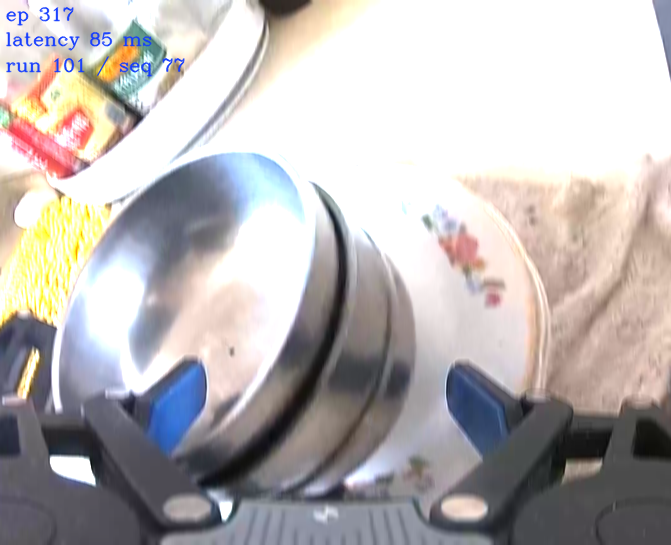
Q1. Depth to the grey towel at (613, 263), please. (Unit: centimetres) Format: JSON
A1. {"answer_cm": 17.7}

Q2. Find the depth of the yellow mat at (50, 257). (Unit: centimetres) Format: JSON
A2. {"answer_cm": 44.6}

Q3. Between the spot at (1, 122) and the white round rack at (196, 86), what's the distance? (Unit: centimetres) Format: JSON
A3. {"answer_cm": 18.8}

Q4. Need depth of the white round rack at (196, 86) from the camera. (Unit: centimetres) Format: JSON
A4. {"answer_cm": 36.1}

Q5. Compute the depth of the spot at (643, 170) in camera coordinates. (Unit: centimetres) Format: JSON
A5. {"answer_cm": 17.8}

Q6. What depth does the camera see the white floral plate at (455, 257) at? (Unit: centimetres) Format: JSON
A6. {"answer_cm": 18.8}

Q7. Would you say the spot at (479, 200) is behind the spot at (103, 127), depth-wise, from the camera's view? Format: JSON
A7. {"answer": false}

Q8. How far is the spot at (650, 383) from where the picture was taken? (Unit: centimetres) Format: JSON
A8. {"answer_cm": 14.7}

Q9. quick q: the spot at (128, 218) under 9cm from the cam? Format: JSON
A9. {"answer": false}

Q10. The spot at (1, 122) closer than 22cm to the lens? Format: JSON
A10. {"answer": false}

